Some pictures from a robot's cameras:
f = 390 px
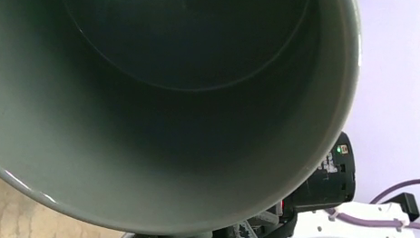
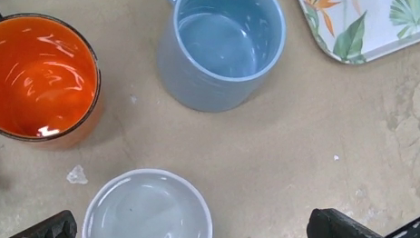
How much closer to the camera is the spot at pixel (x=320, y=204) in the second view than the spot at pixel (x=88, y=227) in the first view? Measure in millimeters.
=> 155 millimetres
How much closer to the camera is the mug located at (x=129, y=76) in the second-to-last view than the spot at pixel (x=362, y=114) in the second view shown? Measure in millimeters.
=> 271 millimetres
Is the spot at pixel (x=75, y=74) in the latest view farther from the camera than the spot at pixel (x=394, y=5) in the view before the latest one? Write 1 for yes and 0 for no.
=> 0
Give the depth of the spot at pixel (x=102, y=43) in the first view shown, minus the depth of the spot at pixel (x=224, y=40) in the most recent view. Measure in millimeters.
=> -247 millimetres
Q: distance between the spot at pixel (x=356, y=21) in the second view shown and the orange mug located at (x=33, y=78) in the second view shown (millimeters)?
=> 330 millimetres
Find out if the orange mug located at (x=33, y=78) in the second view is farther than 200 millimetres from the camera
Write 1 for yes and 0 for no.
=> 1
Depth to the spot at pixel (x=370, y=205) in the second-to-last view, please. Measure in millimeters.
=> 419 millimetres
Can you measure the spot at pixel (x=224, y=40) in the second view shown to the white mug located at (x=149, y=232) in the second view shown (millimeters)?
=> 195 millimetres
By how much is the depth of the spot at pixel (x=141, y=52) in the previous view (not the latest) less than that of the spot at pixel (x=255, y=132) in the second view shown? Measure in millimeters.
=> 242 millimetres
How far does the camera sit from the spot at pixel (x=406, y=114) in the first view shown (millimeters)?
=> 773 millimetres
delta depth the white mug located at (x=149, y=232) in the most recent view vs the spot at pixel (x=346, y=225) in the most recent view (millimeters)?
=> 218 millimetres
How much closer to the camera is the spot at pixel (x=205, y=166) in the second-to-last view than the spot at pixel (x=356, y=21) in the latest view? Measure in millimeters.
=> 313 millimetres
